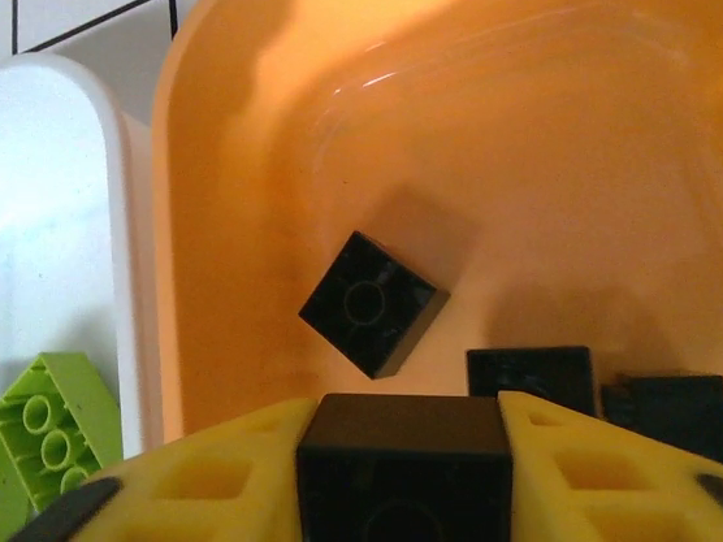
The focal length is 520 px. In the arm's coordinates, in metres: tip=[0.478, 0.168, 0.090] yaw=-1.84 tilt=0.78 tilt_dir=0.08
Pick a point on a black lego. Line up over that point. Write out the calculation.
Black lego: pixel (405, 451)
Going straight down, the gripper lands at: (402, 425)
Offset right in the image ≈ 0.009 m
Offset up in the image ≈ -0.002 m
Image right, in the arm's axes = (cos(yaw), sin(yaw)) = (cos(-1.84), sin(-1.84)) = (-0.266, -0.964)
Image up, in the arm's axes = (-sin(yaw), cos(yaw)) = (0.964, -0.266)
Move = offset right × image right + offset up × image up = 0.009 × (-0.266, -0.964) + (-0.002) × (0.964, -0.266) = (-0.004, -0.008) m
Goal = tip + move = (0.478, 0.168) + (-0.004, -0.008) = (0.474, 0.160) m
Length of the move = √((-0.004)² + (-0.008)²) = 0.009 m
Lined up to begin with (within 0.02 m)? 0.009 < 0.02, so yes
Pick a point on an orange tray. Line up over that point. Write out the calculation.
Orange tray: pixel (236, 113)
Going straight down, the gripper lands at: (402, 425)
Offset right in the image ≈ -0.060 m
Offset up in the image ≈ 0.086 m
Image right, in the arm's axes = (cos(yaw), sin(yaw)) = (cos(-1.84), sin(-1.84)) = (-0.266, -0.964)
Image up, in the arm's axes = (-sin(yaw), cos(yaw)) = (0.964, -0.266)
Move = offset right × image right + offset up × image up = -0.060 × (-0.266, -0.964) + 0.086 × (0.964, -0.266) = (0.099, 0.035) m
Goal = tip + move = (0.478, 0.168) + (0.099, 0.035) = (0.577, 0.203) m
Length of the move = √(0.099² + 0.035²) = 0.105 m
Lined up to begin with (within 0.02 m)? 0.105 ≥ 0.02, so no
